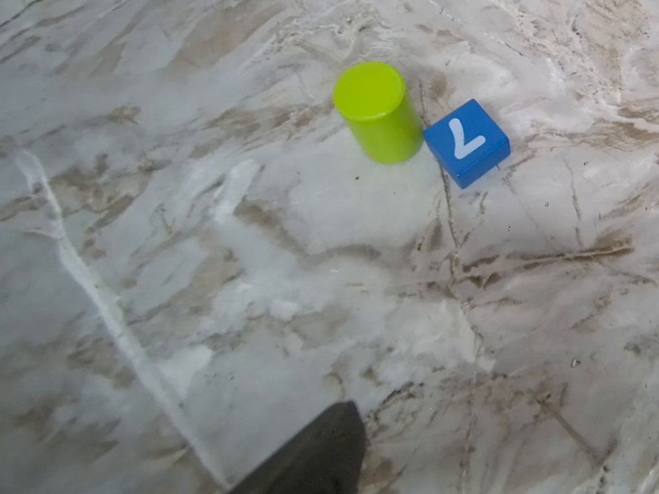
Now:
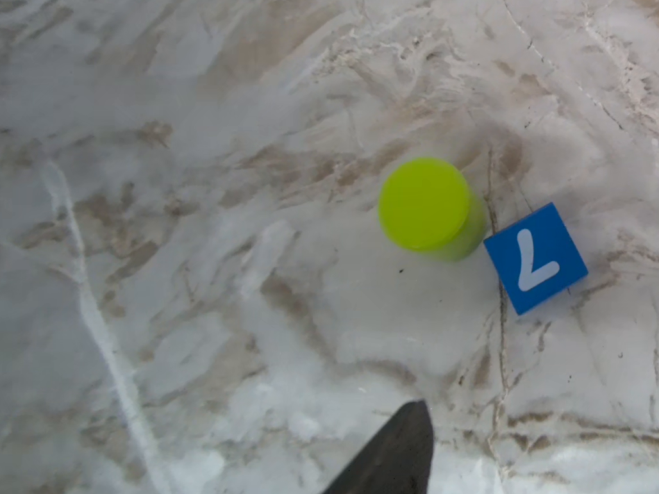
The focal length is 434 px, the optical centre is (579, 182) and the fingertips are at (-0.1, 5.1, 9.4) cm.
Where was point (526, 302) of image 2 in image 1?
[463, 168]
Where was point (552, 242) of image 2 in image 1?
[477, 123]
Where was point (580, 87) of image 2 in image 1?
[485, 33]
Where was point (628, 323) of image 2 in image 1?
[549, 181]
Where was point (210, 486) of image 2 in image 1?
[200, 374]
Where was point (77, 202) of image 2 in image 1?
[52, 177]
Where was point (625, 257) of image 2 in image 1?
[539, 138]
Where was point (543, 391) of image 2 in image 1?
[488, 241]
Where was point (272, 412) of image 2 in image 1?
[253, 304]
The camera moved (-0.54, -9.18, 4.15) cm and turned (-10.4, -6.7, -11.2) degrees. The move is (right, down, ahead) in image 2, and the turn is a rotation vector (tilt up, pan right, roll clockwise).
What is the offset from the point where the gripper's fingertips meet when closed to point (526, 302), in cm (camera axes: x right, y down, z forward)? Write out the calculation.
In image 1: (463, 168)
Lens distortion: small
Corrected for the turn = (463, 168) rotated by (10.4, 6.7, 11.2) degrees = (526, 72)
Parallax in y = 72 - 302 = -230 px
Pixels from centre = 72 - 182 = -110 px
Depth = (focal length * move down - pixels from centre * move ahead) / parallax = (434 * (-9.18) - (-110) * 4.15) / (-230) = (-3984.12 - (-456.5)) / (-230) = -3527.62 / (-230) = 15.3 cm
Right of the camera ~ -1.9 cm
Down from the camera ~ 3.9 cm
Offset = (right, down, depth) - fingertips = (-1.9, 3.9, 15.3) - (-0.1, 5.1, 9.4) = (-1.8, -1.2, 5.9) cm
Between the fingers? no
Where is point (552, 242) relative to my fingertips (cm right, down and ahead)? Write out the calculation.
In image 1: (477, 123)
Lens distortion: small
Corrected for the turn = (477, 123) rotated by (10.4, 6.7, 11.2) degrees = (547, 28)
Parallax in y = 28 - 242 = -214 px
Pixels from centre = 28 - 182 = -154 px
Depth = (focal length * move down - pixels from centre * move ahead) / parallax = (434 * (-9.18) - (-154) * 4.15) / (-214) = (-3984.12 - (-639.1)) / (-214) = -3345.02 / (-214) = 15.6 cm
Right of the camera ~ -1.0 cm
Down from the camera ~ 2.0 cm
Offset = (right, down, depth) - fingertips = (-1.0, 2.0, 15.6) - (-0.1, 5.1, 9.4) = (-0.9, -3.1, 6.2) cm
Between the fingers? no
